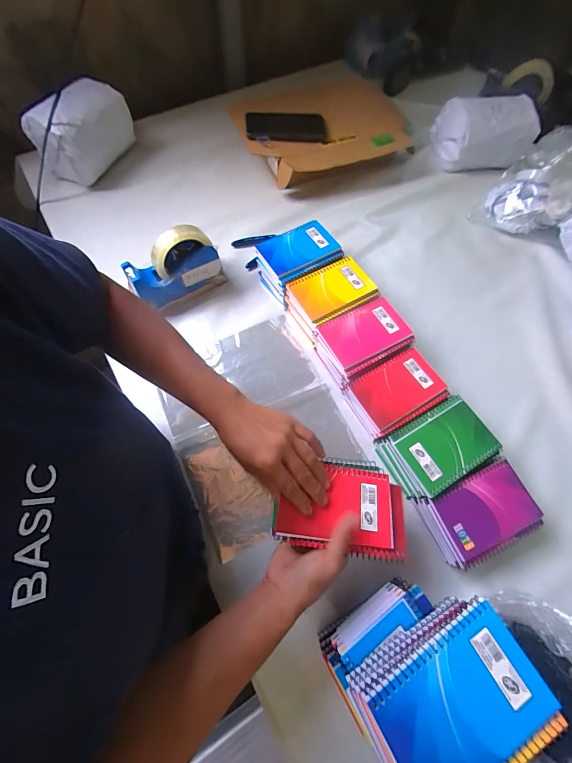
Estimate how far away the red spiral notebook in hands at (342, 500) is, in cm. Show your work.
Endpoints: (276, 502), (392, 514)
Real size ≈ 13.3 cm
Apparent size = √((392 - 276)² + (514 - 502)²) = 117 px
Focal length ≈ 310 px
Depth = focal length × real size / apparent size = 310 × 13.3 / 117 = 35.2 cm
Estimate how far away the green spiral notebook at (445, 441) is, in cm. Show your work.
Endpoints: (411, 496), (495, 437)
Real size ≈ 14.4 cm
Apparent size = √((495 - 411)² + (496 - 437)²) = 103 px
Depth = focal length × real size / apparent size = 310 × 14.4 / 103 = 43.3 cm
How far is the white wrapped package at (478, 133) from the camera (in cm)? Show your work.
Endpoints: (429, 131), (540, 131)
Real size ≈ 24.3 cm
Apparent size = 540 - 429 = 111 px
Depth = focal length × real size / apparent size = 310 × 24.3 / 111 = 67.9 cm
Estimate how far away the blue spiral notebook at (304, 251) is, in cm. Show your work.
Endpoints: (263, 267), (332, 235)
Real size ≈ 13.3 cm
Apparent size = √((332 - 263)² + (267 - 235)²) = 76 px
Depth = focal length × real size / apparent size = 310 × 13.3 / 76 = 54.2 cm
